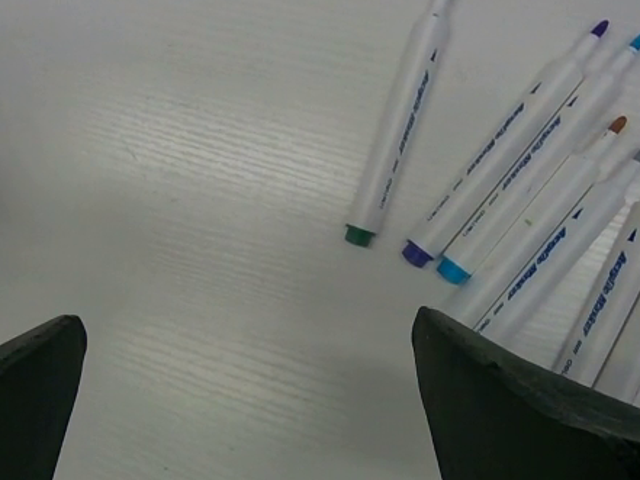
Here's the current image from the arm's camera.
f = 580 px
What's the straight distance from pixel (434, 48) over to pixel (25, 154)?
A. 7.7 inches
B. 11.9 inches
A
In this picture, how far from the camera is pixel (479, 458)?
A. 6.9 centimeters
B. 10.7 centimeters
B
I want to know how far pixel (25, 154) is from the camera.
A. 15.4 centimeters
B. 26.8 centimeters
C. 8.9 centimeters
B
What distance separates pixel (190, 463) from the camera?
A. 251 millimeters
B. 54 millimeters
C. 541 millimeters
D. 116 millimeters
A
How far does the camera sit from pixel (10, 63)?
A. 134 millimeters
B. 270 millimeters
B
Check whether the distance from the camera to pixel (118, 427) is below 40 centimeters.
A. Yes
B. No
A
